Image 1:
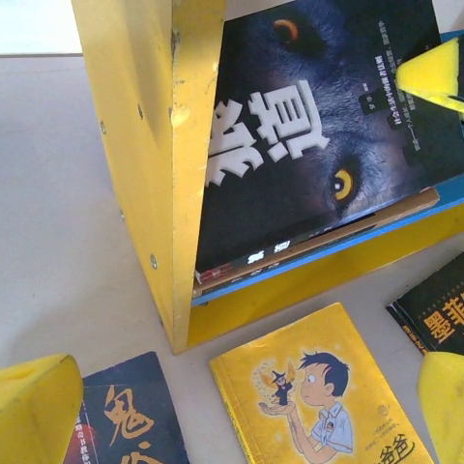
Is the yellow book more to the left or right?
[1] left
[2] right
[2] right
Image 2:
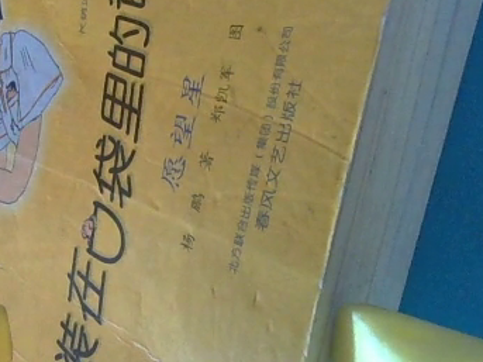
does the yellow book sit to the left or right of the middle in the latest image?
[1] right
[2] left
[2] left
